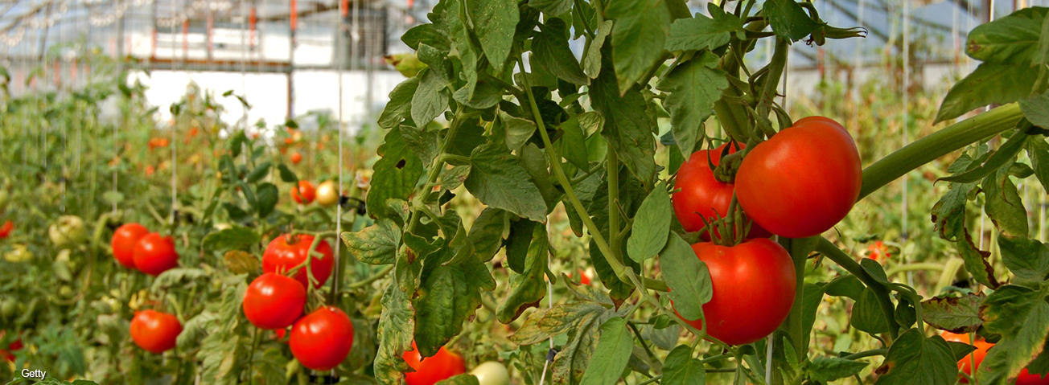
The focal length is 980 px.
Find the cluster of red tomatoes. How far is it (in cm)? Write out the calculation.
Position in the image: (773, 205)
Edge pixels: (708, 333), (820, 116)
Size in the image = sqrt((820 - 708)^2 + (333 - 116)^2) = 244 px
Actual size: about 13.8 cm
Depth = focal length * actual size / size in the image = 980 * 13.8 / 244 = 55.4 cm
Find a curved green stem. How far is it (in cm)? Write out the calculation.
Position in the image: (938, 145)
Edge pixels: (860, 186), (1018, 107)
Size in the image = sqrt((1018 - 860)^2 + (186 - 107)^2) = 177 px
Actual size: about 10.7 cm
Depth = focal length * actual size / size in the image = 980 * 10.7 / 177 = 59.2 cm
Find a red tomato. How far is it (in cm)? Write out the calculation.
Position in the image: (800, 178)
Edge pixels: (747, 214), (855, 144)
Size in the image = sqrt((855 - 747)^2 + (214 - 144)^2) = 129 px
Actual size: about 7.2 cm
Depth = focal length * actual size / size in the image = 980 * 7.2 / 129 = 54.7 cm
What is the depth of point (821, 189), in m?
0.55
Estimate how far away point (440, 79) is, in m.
0.57
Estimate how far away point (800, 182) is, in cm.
54.1
